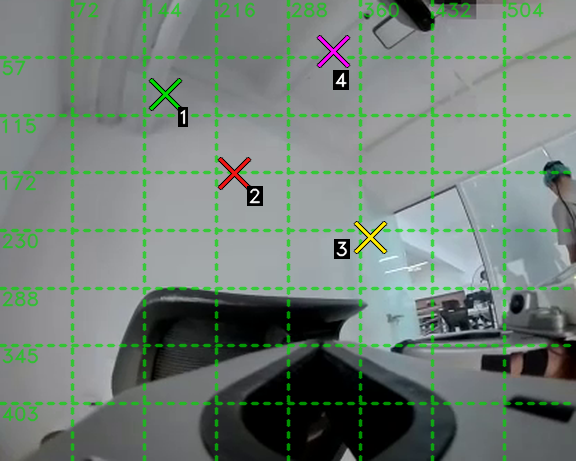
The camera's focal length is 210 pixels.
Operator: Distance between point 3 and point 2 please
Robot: 1.51 metres
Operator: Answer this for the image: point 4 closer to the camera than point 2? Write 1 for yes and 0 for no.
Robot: 0
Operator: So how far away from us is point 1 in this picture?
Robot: 1.32 metres
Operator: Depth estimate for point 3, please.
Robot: 2.14 metres
